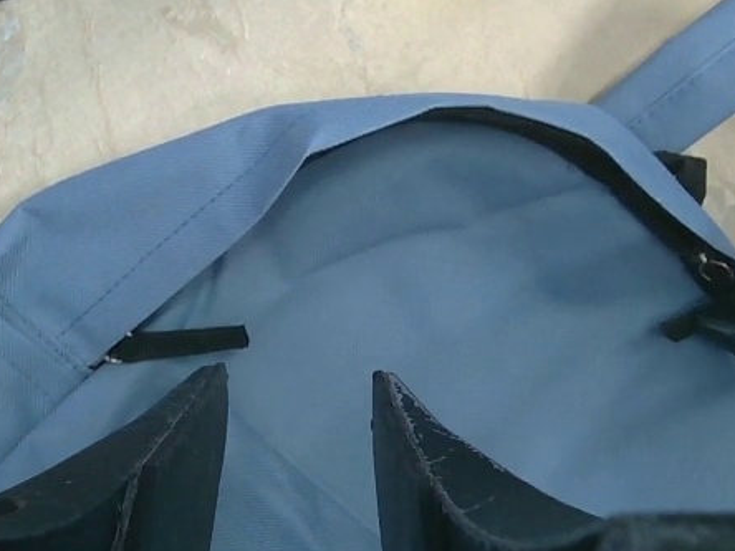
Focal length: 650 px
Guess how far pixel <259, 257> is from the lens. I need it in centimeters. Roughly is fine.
Maybe 25 centimeters.
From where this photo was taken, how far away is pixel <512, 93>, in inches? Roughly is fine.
Roughly 13 inches from the viewpoint.
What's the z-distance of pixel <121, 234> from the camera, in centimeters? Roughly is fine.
Around 21 centimeters.
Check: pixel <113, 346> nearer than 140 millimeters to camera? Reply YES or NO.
NO.
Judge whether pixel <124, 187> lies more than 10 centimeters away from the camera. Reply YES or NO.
YES.
